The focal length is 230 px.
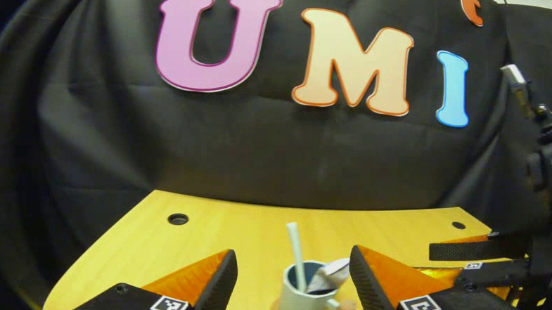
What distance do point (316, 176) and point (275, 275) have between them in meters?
0.342

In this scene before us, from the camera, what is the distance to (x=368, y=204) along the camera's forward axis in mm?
671

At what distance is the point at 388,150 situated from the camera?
603 millimetres

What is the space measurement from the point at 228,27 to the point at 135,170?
50.8 centimetres

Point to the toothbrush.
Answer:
(298,256)

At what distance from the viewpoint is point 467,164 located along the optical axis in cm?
64.6

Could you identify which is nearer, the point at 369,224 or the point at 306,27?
the point at 306,27

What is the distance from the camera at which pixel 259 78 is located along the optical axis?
51.4cm

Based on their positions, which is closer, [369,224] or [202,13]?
[202,13]

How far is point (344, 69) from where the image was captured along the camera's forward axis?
52.0 cm

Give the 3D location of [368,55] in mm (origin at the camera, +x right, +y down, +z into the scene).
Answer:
(239, -305, 510)

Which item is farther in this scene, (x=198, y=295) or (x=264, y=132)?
(x=264, y=132)

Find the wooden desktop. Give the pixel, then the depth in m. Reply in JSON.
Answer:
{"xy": [240, 235], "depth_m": 0.488}

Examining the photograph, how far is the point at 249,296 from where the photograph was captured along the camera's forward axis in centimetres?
30.4

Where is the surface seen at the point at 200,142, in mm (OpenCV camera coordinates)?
(-199, -37, 563)

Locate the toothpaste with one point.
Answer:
(328, 275)

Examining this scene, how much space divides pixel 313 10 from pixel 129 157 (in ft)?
2.206

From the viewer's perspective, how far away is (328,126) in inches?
22.50

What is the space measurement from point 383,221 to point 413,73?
0.518 meters

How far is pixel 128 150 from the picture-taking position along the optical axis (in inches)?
21.39
